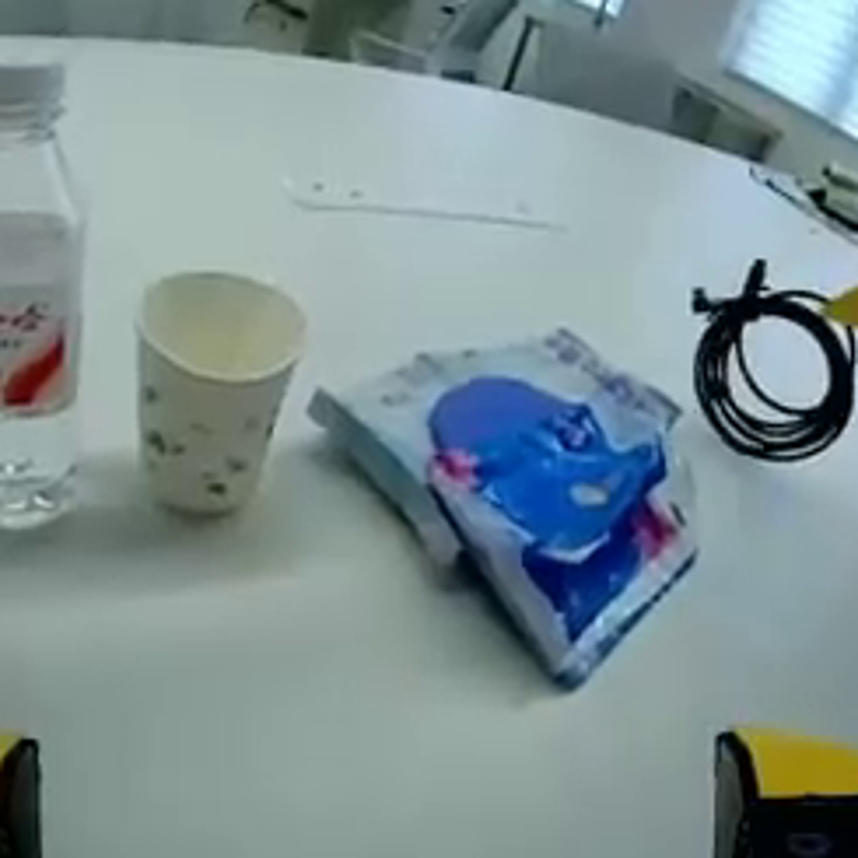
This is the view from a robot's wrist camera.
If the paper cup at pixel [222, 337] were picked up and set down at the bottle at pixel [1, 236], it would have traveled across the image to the left.
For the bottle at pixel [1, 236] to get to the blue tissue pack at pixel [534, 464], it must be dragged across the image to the right.
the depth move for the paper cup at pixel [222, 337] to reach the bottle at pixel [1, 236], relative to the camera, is closer
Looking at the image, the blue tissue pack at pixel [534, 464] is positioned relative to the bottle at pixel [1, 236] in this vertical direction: down.
